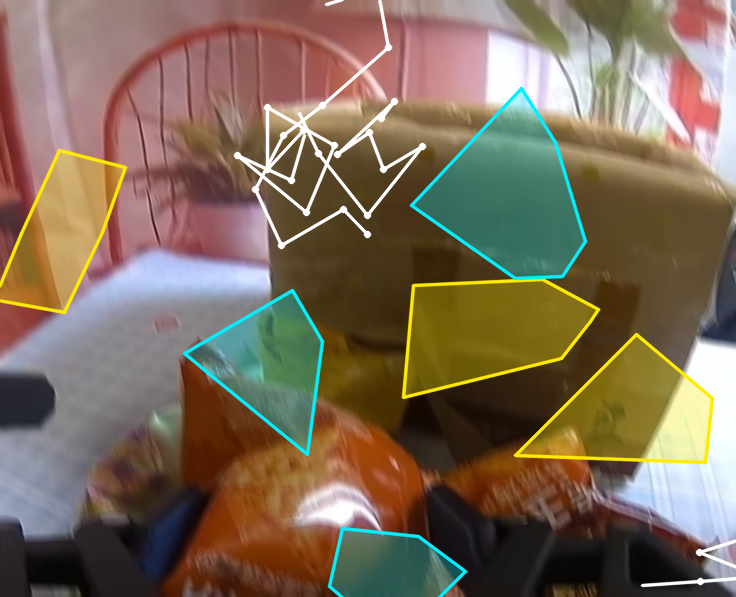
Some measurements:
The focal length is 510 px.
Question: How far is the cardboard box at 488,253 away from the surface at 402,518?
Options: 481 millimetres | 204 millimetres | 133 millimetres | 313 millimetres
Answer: 204 millimetres

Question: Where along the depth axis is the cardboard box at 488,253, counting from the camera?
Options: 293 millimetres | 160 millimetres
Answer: 293 millimetres

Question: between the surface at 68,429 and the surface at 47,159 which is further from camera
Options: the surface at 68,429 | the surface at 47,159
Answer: the surface at 47,159

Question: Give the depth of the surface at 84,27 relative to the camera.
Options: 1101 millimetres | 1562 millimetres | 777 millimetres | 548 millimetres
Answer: 548 millimetres

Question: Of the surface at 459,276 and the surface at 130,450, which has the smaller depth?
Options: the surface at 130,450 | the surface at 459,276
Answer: the surface at 130,450

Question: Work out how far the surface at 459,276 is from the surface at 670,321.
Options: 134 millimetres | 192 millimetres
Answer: 134 millimetres

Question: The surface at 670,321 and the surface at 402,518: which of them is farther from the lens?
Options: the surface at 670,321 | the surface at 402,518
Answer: the surface at 670,321

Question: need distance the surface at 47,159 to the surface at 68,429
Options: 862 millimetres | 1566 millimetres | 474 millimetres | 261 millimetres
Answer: 474 millimetres

